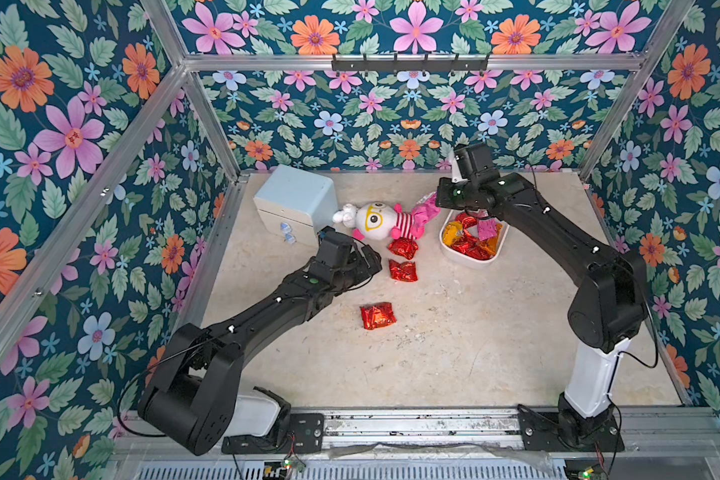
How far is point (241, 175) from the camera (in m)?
1.256
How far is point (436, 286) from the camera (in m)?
0.967
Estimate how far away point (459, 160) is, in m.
0.723
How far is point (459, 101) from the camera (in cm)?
106.8
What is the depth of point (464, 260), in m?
0.950
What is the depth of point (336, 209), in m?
1.073
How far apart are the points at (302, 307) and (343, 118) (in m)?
0.673
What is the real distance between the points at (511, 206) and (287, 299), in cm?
39.9
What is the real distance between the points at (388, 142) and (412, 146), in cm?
8.1
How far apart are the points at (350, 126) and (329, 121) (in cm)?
6.5
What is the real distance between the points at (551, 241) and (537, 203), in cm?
7.3
